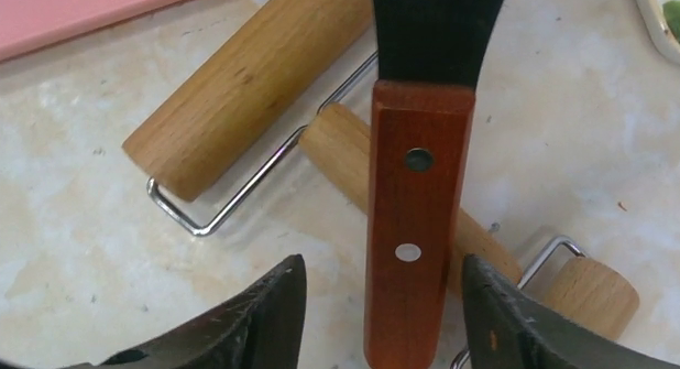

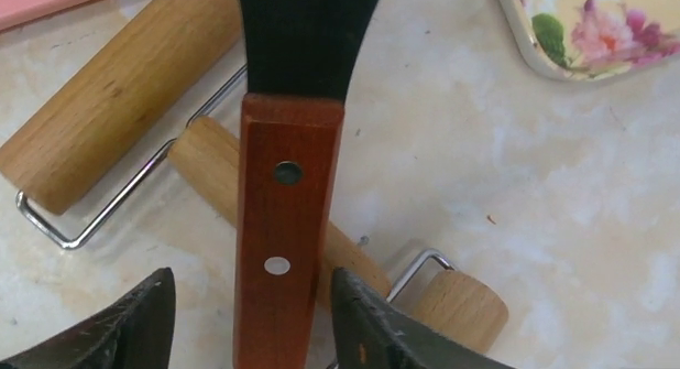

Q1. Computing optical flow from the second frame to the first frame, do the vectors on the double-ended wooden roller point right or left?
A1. Right.

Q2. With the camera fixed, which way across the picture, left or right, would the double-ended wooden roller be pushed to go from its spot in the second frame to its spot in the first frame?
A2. Right.

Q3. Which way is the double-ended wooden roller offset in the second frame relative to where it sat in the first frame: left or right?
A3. Left.

